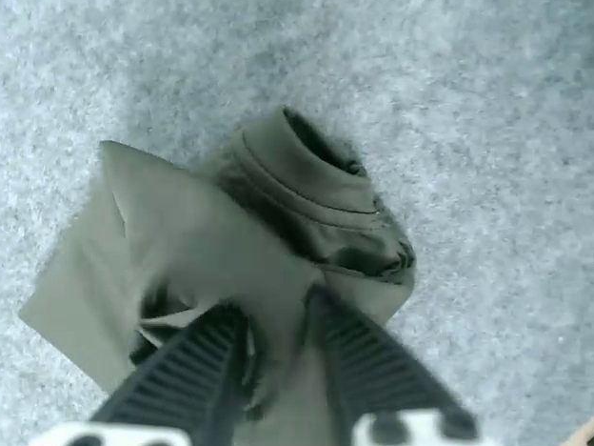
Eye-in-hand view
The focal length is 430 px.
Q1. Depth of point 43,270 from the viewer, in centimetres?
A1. Approximately 18.6 cm.

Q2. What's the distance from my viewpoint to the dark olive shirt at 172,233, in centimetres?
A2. 12.6 cm or so.

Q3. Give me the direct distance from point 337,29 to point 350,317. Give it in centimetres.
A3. Roughly 10.3 cm in a straight line.

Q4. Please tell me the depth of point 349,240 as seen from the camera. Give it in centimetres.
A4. Around 15.7 cm.

